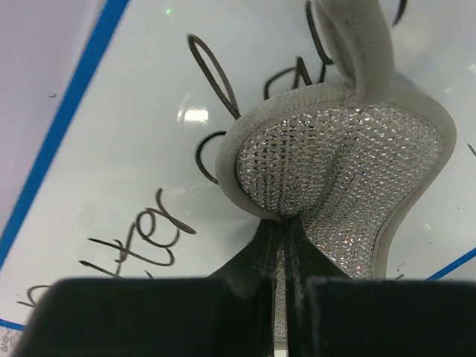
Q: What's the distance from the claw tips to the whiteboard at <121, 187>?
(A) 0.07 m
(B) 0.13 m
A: A
